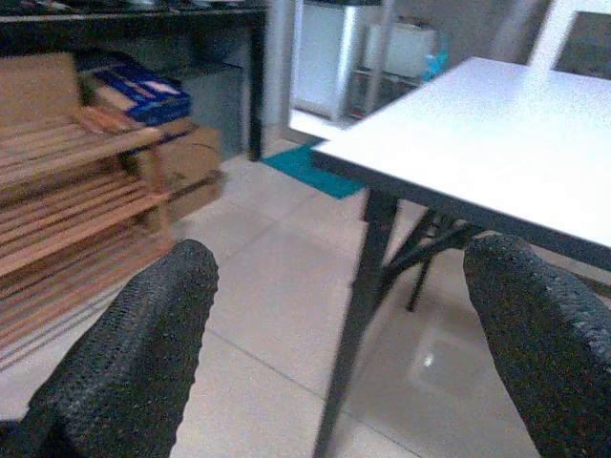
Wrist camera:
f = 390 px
**Camera distance of the point at (x=550, y=326)? I need it in centimetres. Tell me briefly.**
Estimated at 6.9 cm.

**Please report the distance between the lens and the point at (x=488, y=333). I need it in centimetres. Answer in a sentence.**
Its depth is about 9.2 cm.

**Is the point at (x=100, y=104) farther from the camera than the point at (x=106, y=222)? Return a boolean.**
True

**From where this photo was taken, how far away is the point at (x=27, y=322)? I need it in centimetres. Tell me briefly.**
Estimated at 92.5 cm.

